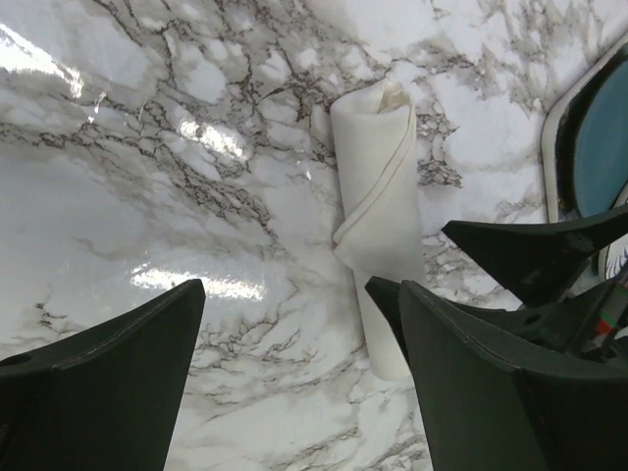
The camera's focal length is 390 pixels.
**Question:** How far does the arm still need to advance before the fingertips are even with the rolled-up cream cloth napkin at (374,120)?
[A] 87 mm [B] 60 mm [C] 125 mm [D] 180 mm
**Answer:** C

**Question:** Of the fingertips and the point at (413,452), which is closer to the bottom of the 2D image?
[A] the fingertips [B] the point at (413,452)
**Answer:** B

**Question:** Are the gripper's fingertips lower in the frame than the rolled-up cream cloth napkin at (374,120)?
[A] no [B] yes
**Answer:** B

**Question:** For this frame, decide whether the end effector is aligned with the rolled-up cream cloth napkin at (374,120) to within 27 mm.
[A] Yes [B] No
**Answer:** B

